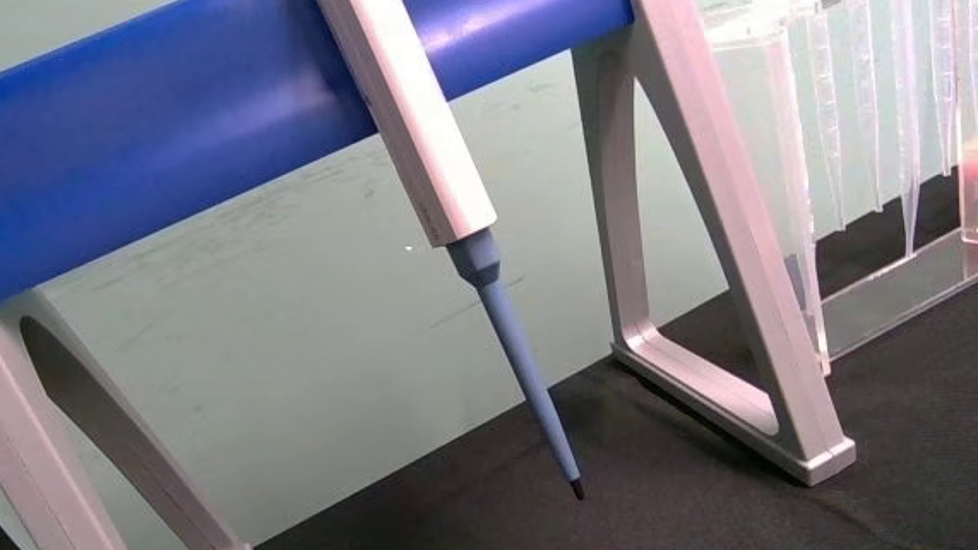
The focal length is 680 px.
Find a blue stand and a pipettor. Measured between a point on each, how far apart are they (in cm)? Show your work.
Blue stand: at (226, 101), depth ≈ 23.7 cm
Pipettor: at (398, 93), depth ≈ 21.6 cm
Offset across the image ≈ 6.2 cm
Depth offset = 23.7 - 21.6 = 2.1 cm
Distance = sqrt(offset across the image^2 + depth offset^2) = sqrt(6.2^2 + 2.1^2) = 6.5 cm
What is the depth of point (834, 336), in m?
0.356
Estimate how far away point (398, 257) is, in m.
0.678
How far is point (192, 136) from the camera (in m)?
0.236
